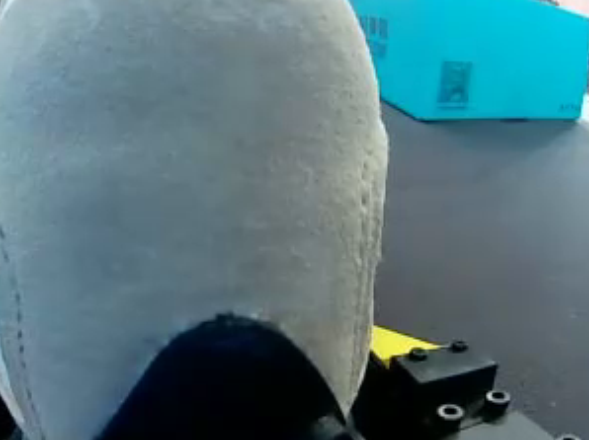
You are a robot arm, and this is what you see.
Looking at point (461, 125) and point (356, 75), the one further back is point (461, 125).
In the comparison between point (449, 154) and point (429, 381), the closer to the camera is point (429, 381).
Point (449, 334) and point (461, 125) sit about 0.29 metres from each other.
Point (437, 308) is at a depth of 0.16 metres.
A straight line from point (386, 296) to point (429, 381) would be 0.10 metres long.
